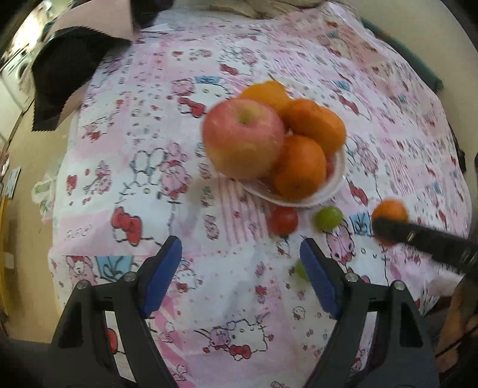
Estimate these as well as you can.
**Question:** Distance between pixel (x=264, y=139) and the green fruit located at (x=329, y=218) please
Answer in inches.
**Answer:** That's roughly 5.1 in.

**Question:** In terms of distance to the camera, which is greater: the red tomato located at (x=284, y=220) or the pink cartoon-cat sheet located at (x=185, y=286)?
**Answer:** The red tomato is deeper.

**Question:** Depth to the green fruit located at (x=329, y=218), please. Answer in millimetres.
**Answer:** The camera is 204 mm from the green fruit located at (x=329, y=218).

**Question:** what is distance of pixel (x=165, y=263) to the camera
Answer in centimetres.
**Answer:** I'd say 8.8 cm.

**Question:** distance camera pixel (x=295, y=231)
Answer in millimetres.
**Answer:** That's 216 mm.

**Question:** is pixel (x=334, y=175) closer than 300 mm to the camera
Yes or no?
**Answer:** Yes.

